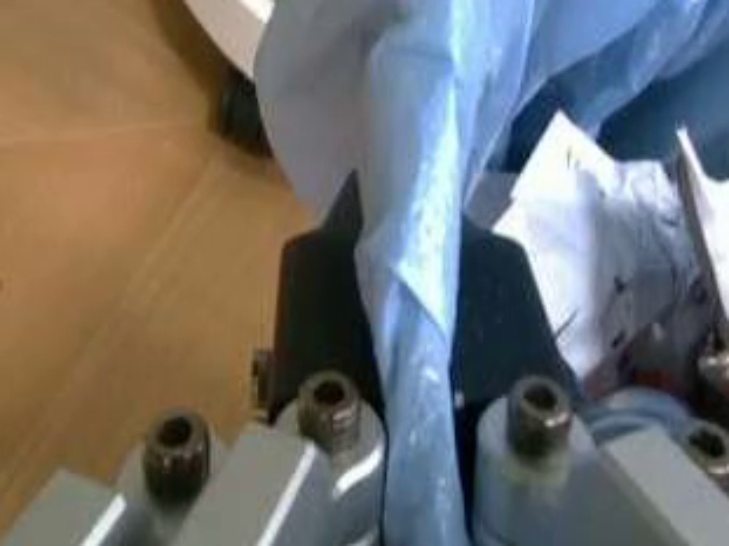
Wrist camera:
From the camera's viewpoint, the closer of the surface at (582, 291) and the surface at (228, 422) is the surface at (582, 291).
In camera coordinates, the surface at (530, 158) has a depth of 7.4 inches.
Of the surface at (598, 176) and the surface at (24, 181), the one farther from the camera is the surface at (24, 181).
The camera is separated from the surface at (10, 176) by 19.2 inches.
From the viewpoint of this photo, the surface at (139, 5) is 22.3 inches away.
